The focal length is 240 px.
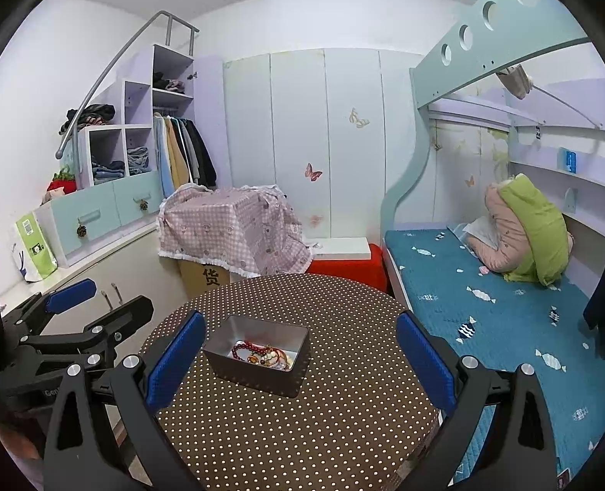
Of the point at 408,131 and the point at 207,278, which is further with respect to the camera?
the point at 408,131

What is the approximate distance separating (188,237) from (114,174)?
21.36 inches

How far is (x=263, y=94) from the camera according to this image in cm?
147.4

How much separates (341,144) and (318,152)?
0.553 ft

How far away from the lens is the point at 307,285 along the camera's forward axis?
1.965 feet

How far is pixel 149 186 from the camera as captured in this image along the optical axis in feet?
3.691

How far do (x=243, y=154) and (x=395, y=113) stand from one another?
3.796ft

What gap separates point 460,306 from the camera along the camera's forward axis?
83.2 cm

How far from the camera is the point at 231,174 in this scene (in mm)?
1699

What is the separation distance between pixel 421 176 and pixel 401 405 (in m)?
1.628

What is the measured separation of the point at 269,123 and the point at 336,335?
1.581 metres

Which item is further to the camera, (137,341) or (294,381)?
(137,341)

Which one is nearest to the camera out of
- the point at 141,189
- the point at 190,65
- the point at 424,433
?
the point at 424,433

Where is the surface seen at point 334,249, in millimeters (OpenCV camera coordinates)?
(216, 24, 1603)

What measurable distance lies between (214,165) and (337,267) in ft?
3.822

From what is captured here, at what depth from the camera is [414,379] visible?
29.5 centimetres

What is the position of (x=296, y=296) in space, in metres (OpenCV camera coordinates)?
(-0.014, 0.121, 0.554)

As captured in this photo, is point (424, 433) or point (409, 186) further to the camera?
point (409, 186)

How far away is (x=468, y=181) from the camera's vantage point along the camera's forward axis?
1457 mm

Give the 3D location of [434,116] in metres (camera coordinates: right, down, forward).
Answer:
(0.944, -0.918, 1.318)

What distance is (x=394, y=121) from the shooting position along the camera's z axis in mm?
1421

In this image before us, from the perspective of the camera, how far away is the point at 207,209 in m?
1.089

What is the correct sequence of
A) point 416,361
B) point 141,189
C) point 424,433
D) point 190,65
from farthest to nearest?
1. point 190,65
2. point 141,189
3. point 424,433
4. point 416,361
